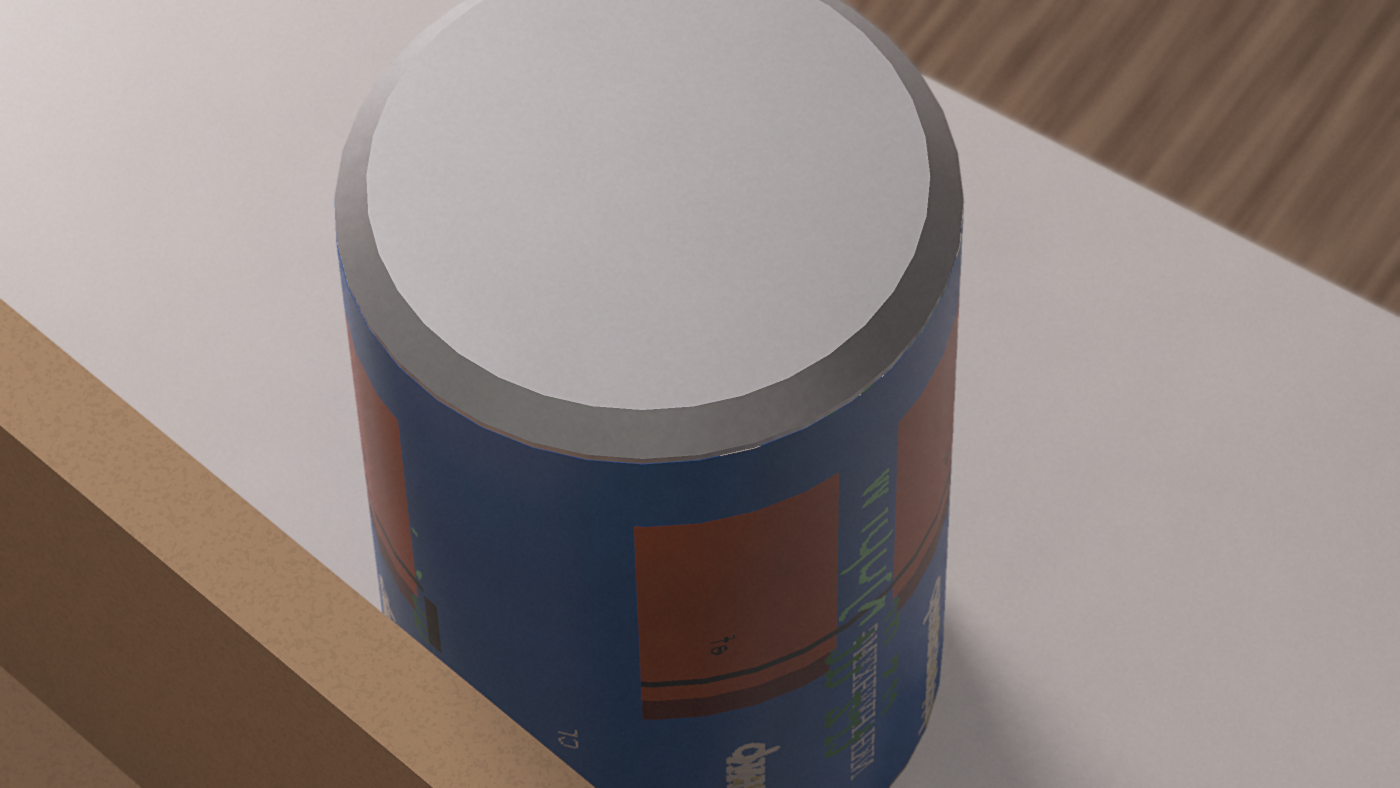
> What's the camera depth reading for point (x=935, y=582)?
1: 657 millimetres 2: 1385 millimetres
1
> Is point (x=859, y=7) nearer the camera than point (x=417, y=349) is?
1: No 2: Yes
1
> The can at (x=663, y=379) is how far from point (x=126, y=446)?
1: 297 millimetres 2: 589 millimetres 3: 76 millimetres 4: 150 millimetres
3
